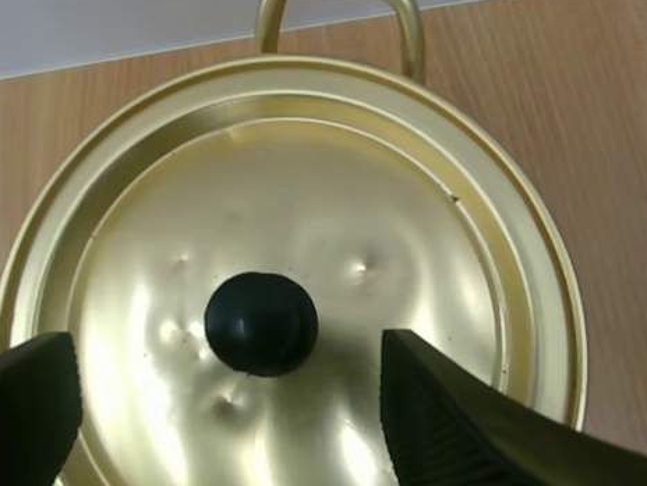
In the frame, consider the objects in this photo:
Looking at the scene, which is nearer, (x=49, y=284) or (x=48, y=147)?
(x=49, y=284)

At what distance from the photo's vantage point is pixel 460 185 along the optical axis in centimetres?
15.8

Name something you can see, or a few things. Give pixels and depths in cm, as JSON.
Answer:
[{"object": "black knob", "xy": [262, 323], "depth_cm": 13.2}]

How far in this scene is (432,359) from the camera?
100mm

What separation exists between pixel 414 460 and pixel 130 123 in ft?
0.423

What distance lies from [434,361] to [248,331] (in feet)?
0.160

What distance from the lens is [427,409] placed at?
9.2 centimetres

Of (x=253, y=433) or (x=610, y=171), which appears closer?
(x=253, y=433)

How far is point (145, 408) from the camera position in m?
0.155

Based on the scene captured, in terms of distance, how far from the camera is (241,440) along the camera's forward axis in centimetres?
15.0

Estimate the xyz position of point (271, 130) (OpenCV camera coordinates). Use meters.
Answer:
(-0.016, -0.035, 0.167)

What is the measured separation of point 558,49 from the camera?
0.235 m

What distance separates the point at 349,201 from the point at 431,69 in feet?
0.360

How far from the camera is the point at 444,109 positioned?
0.159 metres

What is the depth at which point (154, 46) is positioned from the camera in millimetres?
252

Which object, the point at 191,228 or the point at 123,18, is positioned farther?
the point at 123,18

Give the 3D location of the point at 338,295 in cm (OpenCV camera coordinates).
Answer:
(0.4, 1.5, 15.4)

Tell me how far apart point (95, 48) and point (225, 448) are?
19.6 cm
